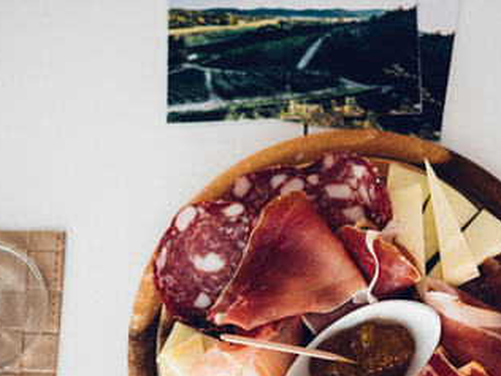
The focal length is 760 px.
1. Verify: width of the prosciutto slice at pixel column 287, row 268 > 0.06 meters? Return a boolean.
true
